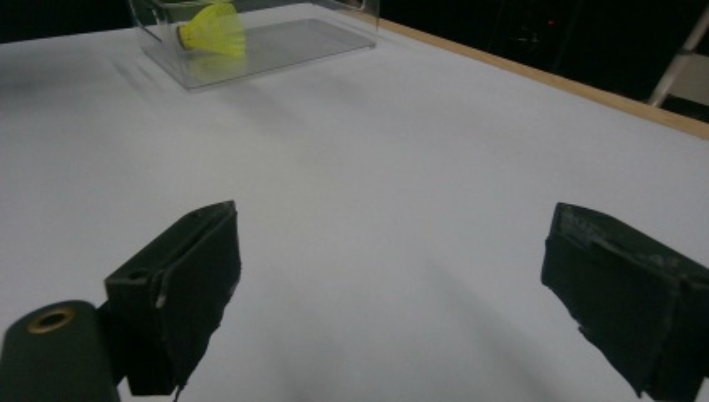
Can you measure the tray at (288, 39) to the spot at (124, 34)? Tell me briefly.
They're about 23.7 centimetres apart.
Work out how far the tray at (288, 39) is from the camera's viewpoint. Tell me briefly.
The camera is 43.4 centimetres from the tray at (288, 39).
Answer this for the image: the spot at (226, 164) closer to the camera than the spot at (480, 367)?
No.
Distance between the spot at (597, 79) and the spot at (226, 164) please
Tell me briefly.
approx 195.8 centimetres
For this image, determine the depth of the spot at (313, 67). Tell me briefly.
41.2 centimetres from the camera.
